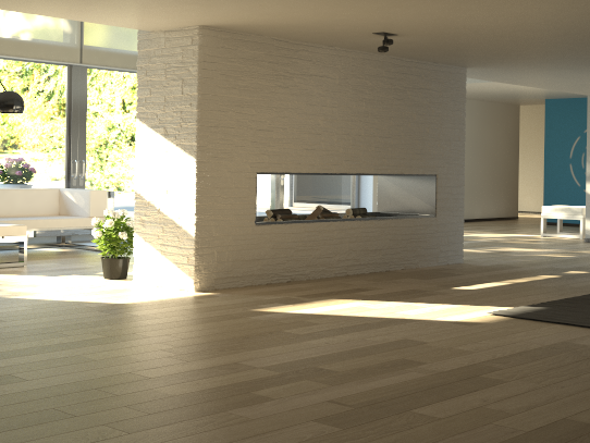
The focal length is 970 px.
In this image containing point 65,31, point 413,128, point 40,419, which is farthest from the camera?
point 65,31

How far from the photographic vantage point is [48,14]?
648 cm

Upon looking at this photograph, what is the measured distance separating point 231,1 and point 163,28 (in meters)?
1.34

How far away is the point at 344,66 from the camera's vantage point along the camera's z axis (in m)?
8.28

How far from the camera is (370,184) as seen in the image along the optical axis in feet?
50.8

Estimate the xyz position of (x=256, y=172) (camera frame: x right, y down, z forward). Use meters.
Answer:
(-0.30, -0.38, 7.51)

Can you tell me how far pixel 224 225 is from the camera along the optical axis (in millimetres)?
7266

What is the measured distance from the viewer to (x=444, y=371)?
4.57 metres

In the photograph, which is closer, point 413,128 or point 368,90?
point 368,90

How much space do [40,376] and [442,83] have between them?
6.22m

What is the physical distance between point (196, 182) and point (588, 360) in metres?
3.12

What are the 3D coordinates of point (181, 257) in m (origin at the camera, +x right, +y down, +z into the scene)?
(-0.84, 0.27, 7.13)

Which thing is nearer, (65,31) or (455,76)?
(455,76)

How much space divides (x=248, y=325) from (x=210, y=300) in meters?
1.03

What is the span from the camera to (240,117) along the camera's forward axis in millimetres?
7332

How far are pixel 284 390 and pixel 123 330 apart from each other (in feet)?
5.18

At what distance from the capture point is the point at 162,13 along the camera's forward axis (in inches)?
253

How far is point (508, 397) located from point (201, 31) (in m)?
3.88

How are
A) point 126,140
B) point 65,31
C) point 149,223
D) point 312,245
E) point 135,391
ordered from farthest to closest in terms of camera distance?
point 126,140 → point 65,31 → point 312,245 → point 149,223 → point 135,391

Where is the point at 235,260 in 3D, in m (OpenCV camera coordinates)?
(-0.45, 0.30, 7.37)

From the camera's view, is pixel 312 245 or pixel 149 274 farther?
pixel 312 245

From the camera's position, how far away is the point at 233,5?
20.0 ft

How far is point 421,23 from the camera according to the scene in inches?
269
